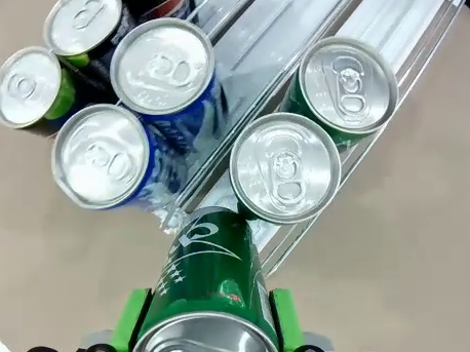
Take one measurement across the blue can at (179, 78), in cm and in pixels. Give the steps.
Physical size ≈ 5.1 cm
Endpoints: (143, 120), (211, 43)
Size in pixels = √((211 − 143)² + (120 − 43)²) = 103 px
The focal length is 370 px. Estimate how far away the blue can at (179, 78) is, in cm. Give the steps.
Distance = focal length × physical size / size in pixels = 370 × 5.1 / 103 = 18.3 cm
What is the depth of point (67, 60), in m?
0.201
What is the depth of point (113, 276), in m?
0.324
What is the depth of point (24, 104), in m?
0.200
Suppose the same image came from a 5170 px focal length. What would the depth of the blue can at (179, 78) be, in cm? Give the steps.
Distance = focal length × physical size / size in pixels = 5170 × 5.1 / 103 = 256.0 cm
